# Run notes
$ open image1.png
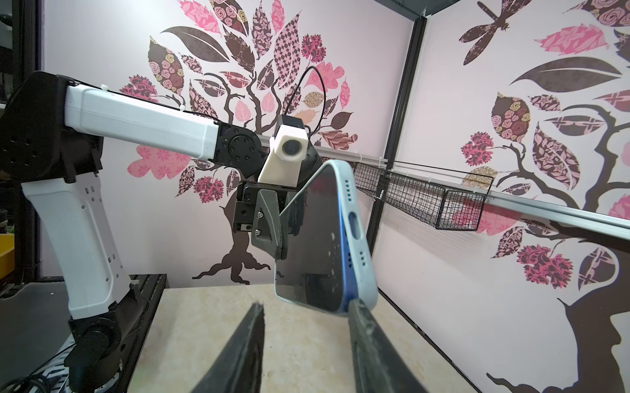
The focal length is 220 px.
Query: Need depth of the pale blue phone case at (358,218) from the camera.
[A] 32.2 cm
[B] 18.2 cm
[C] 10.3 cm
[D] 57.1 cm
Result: C
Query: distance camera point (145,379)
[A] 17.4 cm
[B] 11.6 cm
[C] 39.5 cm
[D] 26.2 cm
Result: C
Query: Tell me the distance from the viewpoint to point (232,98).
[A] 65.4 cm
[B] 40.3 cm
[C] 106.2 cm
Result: A
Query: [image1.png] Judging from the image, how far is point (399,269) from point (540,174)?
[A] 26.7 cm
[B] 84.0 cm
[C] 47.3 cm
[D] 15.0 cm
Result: C
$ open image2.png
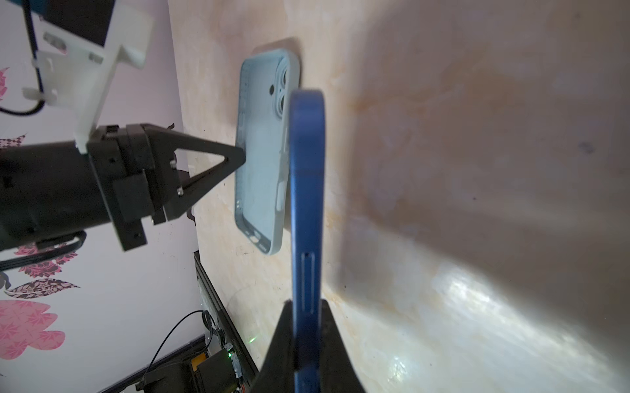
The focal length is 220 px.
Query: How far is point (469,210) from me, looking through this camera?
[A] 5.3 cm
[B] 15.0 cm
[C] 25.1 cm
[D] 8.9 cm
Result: D
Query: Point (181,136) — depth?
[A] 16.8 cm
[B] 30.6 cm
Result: A
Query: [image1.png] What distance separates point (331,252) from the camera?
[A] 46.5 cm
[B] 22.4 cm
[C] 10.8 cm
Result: C
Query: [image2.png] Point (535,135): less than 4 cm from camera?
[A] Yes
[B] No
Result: B
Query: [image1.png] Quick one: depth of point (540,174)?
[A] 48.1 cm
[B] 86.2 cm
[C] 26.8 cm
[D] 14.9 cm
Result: A
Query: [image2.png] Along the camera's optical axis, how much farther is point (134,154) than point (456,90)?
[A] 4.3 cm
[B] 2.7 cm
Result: A
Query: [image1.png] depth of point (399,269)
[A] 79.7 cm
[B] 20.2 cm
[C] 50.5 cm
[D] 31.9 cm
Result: A
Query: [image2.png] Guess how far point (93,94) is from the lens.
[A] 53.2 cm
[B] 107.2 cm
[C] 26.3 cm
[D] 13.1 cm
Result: D
